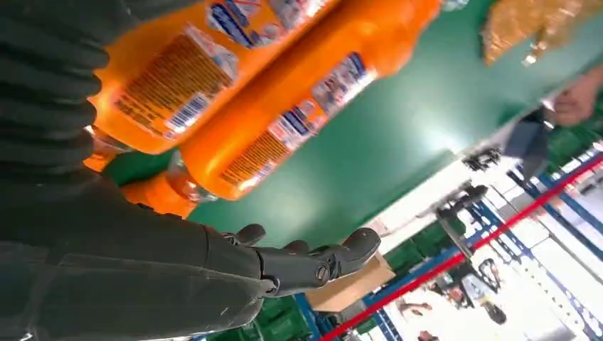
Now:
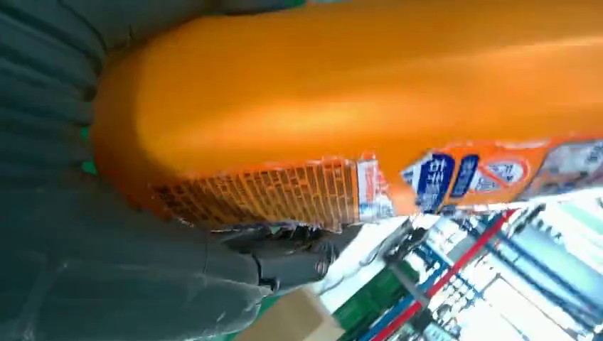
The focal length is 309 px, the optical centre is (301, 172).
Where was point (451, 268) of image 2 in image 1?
[502, 225]
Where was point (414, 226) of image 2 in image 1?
[473, 183]
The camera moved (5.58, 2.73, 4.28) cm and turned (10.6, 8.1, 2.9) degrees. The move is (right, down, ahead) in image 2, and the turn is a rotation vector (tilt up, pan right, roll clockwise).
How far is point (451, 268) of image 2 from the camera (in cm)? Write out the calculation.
Same point in image 1: (502, 225)
Lens distortion: small
With the camera's turn undone = (502, 225) rotated by (-10.6, -8.1, -2.9) degrees = (456, 271)
Disparity in x = 456 - 451 = 5 px, too small to triangulate
Depth ≈ 228.6 cm
